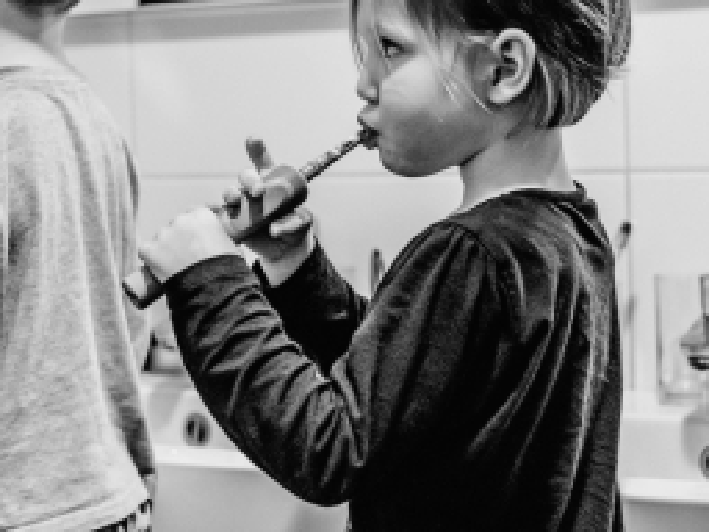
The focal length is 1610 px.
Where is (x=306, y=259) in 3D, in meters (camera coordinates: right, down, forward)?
(-0.03, -0.01, 1.11)

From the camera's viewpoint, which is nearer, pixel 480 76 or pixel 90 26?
pixel 480 76

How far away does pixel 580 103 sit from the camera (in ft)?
3.32

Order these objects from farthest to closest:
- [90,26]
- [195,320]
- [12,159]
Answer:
[90,26] > [12,159] > [195,320]

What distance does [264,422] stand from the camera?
0.93 m

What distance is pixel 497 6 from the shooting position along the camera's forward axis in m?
0.98

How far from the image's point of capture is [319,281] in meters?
1.11

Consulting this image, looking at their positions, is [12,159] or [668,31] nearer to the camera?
[12,159]

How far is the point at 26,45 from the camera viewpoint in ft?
4.09

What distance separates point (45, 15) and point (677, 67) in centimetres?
64

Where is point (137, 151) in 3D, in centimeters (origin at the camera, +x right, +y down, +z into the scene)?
(-25, -13, 188)

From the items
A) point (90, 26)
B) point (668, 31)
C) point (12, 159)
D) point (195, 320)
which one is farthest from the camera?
point (90, 26)

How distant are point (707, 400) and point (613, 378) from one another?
1.58 feet

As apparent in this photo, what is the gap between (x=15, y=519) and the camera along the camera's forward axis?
1164 mm

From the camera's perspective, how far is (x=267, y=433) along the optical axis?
93cm

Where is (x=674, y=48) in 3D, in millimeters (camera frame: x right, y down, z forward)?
(312, -212, 1565)

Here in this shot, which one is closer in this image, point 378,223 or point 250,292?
point 250,292

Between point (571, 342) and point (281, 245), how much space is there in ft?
0.71

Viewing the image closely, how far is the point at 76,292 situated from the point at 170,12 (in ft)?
2.32

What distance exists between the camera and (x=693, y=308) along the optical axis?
1573 mm

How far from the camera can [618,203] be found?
1.61m

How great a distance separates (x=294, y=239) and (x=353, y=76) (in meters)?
0.67

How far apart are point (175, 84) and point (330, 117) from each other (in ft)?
0.68
